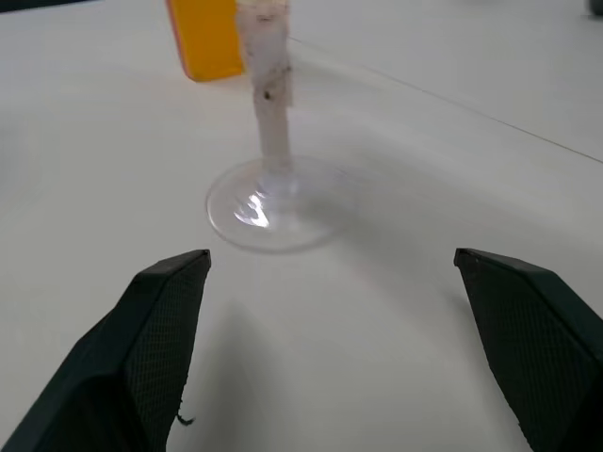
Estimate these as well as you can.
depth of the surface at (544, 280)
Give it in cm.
7.3

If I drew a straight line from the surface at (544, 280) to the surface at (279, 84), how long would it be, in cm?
9.8

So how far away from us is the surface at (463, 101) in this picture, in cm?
25.8

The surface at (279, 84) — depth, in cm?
12.8

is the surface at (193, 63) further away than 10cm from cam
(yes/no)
yes

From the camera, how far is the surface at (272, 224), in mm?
167

